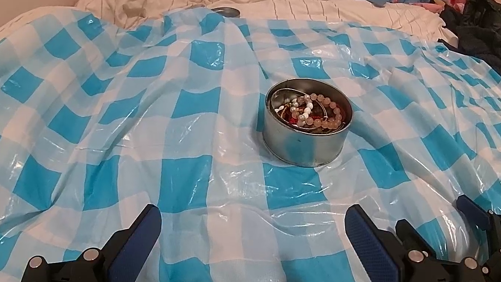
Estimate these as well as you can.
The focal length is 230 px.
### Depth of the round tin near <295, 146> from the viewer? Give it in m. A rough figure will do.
0.23 meters

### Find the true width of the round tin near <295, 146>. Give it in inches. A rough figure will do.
3 inches

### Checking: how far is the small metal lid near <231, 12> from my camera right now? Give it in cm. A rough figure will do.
62 centimeters

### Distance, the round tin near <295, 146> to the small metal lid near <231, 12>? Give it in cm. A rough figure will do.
57 centimeters

